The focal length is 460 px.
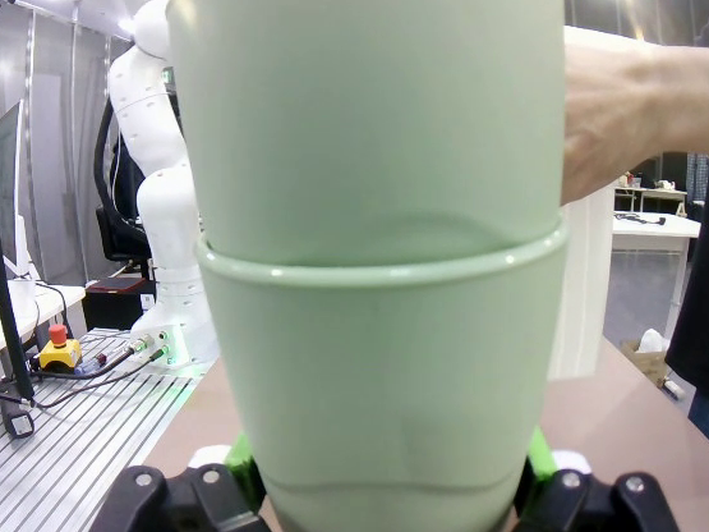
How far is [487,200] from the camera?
6.5 cm

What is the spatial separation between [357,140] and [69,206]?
4.668m

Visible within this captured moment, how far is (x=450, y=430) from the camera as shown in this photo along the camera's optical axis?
0.075 meters

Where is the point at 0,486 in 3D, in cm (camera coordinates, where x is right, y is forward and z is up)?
(-53.5, 47.7, -33.3)

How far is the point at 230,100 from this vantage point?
0.209 ft

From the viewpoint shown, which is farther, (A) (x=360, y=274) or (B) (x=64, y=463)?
(B) (x=64, y=463)

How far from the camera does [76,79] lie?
359.7 centimetres

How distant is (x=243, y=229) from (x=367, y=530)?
2.63 inches

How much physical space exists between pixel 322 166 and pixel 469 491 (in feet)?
0.228

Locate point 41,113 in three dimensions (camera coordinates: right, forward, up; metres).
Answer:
(-2.787, 3.218, 1.350)

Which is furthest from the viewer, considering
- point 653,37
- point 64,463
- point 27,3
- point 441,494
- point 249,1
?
point 653,37

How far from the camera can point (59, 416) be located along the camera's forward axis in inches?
26.85

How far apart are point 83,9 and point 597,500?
4.670 metres

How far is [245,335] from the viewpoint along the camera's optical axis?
2.99 inches

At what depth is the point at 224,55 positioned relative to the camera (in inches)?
2.41

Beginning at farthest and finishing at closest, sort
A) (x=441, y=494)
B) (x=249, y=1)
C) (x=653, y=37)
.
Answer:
(x=653, y=37)
(x=441, y=494)
(x=249, y=1)

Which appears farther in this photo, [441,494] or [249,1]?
[441,494]

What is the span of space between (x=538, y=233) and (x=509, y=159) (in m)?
0.015

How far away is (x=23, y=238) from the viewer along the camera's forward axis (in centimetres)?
84.8

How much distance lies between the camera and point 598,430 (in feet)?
1.415

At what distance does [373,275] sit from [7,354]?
1.055 meters

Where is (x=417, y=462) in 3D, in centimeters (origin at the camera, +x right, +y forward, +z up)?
(1.1, 7.7, -3.6)

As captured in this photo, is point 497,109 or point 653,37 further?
point 653,37
